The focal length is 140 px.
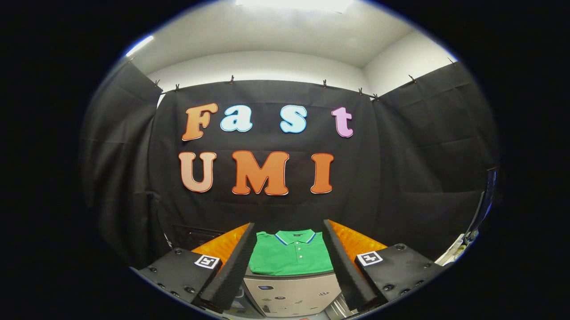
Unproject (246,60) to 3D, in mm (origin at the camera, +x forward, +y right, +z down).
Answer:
(1159, -491, -1334)

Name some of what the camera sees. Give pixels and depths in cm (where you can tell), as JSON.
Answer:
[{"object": "washer", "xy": [291, 293]}, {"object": "folded green shirt", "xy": [290, 253], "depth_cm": 42.5}]

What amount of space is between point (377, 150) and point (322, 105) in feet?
2.070

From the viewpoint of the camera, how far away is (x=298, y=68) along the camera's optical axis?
49.31 inches

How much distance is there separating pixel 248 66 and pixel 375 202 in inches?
76.77

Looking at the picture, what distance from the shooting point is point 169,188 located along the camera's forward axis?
779 millimetres

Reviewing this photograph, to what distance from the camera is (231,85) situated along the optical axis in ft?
3.001

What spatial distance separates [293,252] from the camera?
1.412 ft

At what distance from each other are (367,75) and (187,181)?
2.482m

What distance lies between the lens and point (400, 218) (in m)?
0.807

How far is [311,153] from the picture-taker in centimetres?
96.2

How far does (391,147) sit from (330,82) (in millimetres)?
1020

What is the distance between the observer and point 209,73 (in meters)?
1.064

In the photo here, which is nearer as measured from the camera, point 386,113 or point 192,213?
point 192,213

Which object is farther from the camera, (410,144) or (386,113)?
(386,113)

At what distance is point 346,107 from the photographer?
1054 mm

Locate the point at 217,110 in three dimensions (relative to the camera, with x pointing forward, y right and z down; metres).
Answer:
(0.886, -0.520, -0.432)
